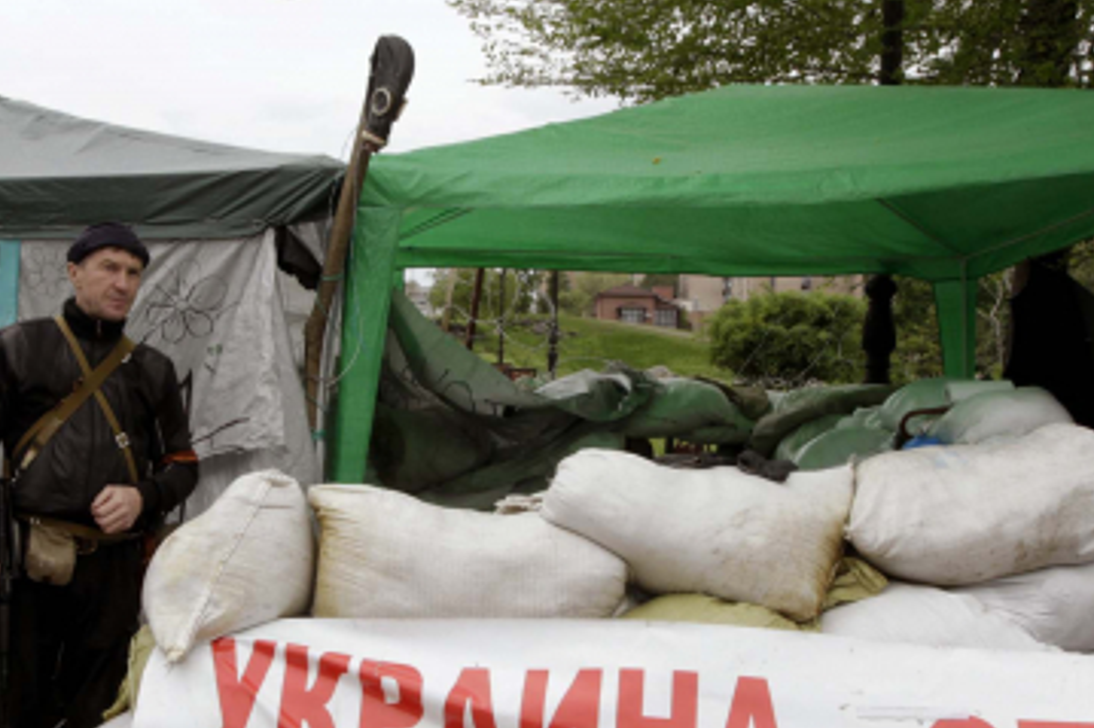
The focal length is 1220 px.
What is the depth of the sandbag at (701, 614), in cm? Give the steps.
Edges: (624, 613), (798, 622)
True size: about 38.9 cm
Size in pixels = sqrt((798 - 624)^2 + (622 - 613)^2) = 174 px
Distance from the camera = focal length * true size / size in pixels = 1220 * 38.9 / 174 = 272.7 cm
